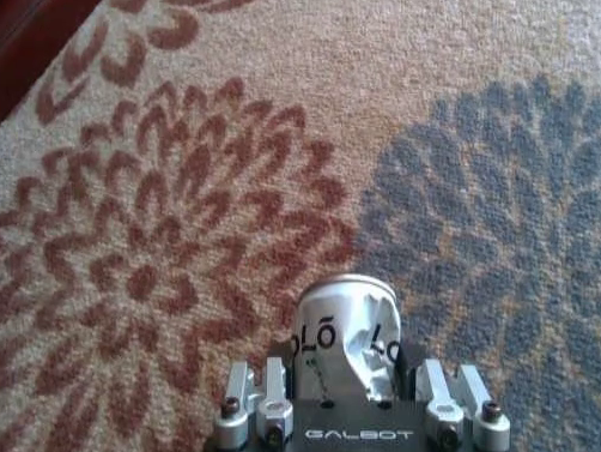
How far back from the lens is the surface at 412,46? 33cm
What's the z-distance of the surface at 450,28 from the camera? 33cm
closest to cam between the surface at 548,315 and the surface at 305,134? the surface at 548,315
